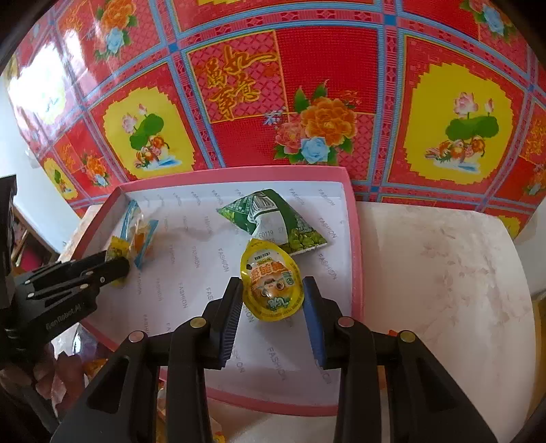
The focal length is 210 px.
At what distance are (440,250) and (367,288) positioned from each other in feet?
0.25

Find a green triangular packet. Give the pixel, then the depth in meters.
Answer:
(276,218), 0.136 meters

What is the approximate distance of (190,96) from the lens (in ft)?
0.43

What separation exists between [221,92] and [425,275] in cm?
20.3

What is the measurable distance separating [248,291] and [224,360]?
0.05 meters

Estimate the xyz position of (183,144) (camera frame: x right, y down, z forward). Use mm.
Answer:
(-84, -79, 172)

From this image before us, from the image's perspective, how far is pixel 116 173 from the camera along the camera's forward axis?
21.2 centimetres

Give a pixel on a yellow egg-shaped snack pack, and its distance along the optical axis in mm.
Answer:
(271, 284), 112 mm

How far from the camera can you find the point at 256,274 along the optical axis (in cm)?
11.6

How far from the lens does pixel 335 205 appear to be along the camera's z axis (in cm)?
17.5

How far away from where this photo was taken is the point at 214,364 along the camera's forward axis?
0.208 ft

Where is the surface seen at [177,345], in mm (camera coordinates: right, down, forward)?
(-34, 42, 61)

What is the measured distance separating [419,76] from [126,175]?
31.4 cm

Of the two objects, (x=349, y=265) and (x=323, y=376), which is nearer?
(x=323, y=376)

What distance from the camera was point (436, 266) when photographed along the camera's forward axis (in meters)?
0.12

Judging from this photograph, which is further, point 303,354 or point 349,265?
point 349,265

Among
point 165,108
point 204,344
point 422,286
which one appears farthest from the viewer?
point 165,108

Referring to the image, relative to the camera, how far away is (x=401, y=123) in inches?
4.68

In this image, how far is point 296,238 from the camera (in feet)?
0.46
